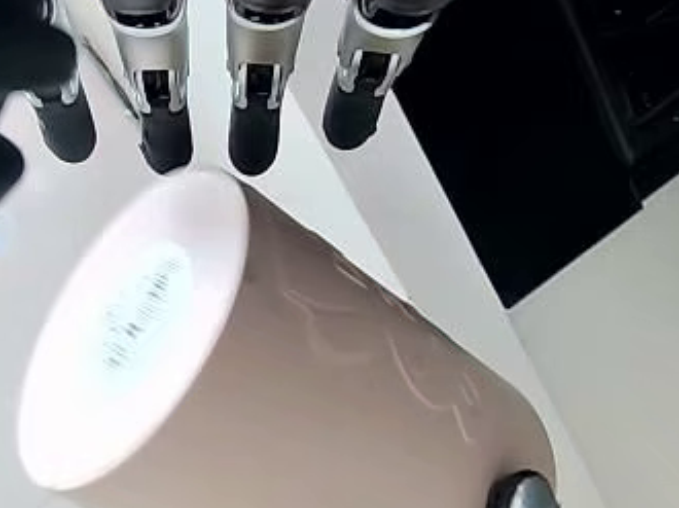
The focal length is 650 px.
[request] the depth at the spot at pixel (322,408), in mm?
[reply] The z-distance from the camera to the spot at pixel (322,408) is 138 mm.
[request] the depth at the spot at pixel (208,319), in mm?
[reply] The z-distance from the camera to the spot at pixel (208,319) is 121 mm.
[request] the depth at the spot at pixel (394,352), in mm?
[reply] The z-distance from the camera to the spot at pixel (394,352) is 153 mm.
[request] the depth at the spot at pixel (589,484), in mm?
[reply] The z-distance from the camera to the spot at pixel (589,484) is 433 mm.
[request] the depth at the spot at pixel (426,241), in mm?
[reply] The z-distance from the camera to the spot at pixel (426,241) is 345 mm.
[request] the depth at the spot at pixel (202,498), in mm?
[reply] The z-distance from the camera to the spot at pixel (202,498) is 129 mm.
